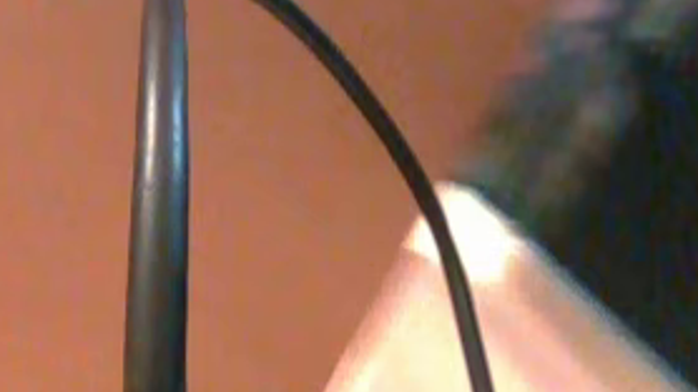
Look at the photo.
depth of the surface at x=11, y=131
(in inches) Format: JSON

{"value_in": 15.0}

depth of the surface at x=425, y=307
(in inches) Format: JSON

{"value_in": 21.5}

depth of the surface at x=237, y=219
(in inches) Format: JSON

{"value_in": 18.4}

depth of the surface at x=242, y=192
(in inches) Format: JSON

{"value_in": 18.1}

depth of the surface at x=573, y=370
(in inches) Format: JSON

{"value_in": 18.1}

depth of the surface at x=279, y=197
(in inches) Format: JSON

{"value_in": 18.6}

distance from camera to the surface at x=347, y=270 (inches)? Format: JSON

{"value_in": 20.6}

